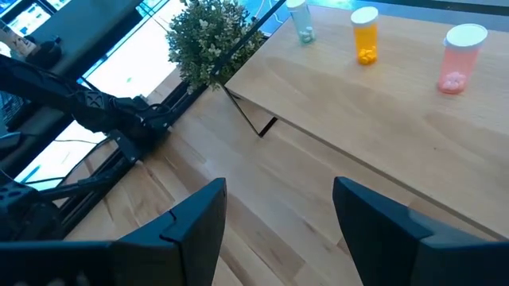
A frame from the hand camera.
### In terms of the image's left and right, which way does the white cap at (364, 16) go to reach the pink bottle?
right

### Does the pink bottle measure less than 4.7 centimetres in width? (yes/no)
Yes.

